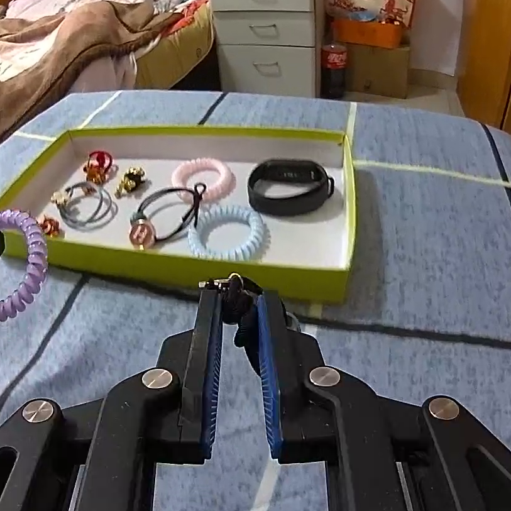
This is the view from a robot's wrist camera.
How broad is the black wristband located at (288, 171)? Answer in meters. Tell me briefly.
The black wristband located at (288, 171) is approximately 0.071 m in width.
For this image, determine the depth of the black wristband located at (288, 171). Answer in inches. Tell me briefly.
Looking through the camera, the black wristband located at (288, 171) is about 12.1 in away.
